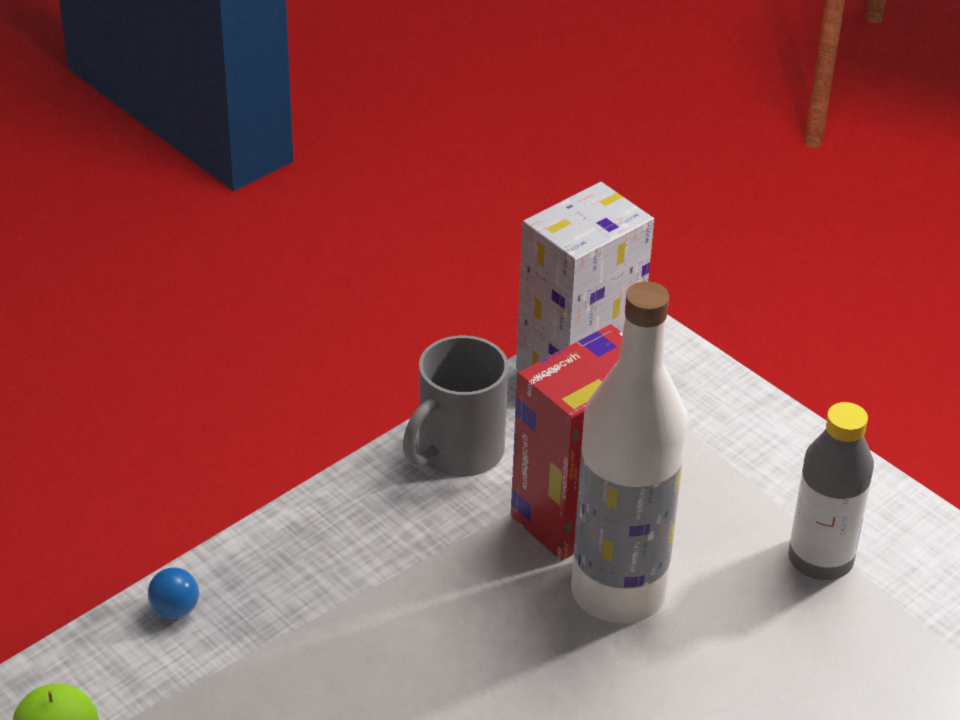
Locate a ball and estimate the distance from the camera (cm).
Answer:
[173,593], 160.4 cm

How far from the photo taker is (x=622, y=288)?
178.1cm

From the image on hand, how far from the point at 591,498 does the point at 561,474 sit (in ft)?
0.213

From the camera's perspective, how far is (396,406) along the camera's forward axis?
2.709 m

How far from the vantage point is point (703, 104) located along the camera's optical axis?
10.626ft

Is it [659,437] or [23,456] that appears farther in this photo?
[23,456]

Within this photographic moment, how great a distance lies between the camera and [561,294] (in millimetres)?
1750

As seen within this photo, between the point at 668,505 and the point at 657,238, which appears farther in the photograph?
the point at 657,238

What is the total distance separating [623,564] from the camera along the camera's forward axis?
1.589 meters

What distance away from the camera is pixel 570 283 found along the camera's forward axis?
5.685 feet

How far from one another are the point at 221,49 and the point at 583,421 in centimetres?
144.4

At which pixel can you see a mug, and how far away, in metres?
(459,418), 1.711 metres

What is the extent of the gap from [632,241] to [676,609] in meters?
0.315

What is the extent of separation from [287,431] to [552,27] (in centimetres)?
102.6

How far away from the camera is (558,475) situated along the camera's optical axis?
162.7 cm

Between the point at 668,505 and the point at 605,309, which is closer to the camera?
the point at 668,505

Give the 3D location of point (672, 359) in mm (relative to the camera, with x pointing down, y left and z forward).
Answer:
(0, -172, 1873)

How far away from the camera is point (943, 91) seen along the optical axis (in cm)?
328.0

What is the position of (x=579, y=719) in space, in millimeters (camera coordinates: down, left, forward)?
(268, -74, 1562)
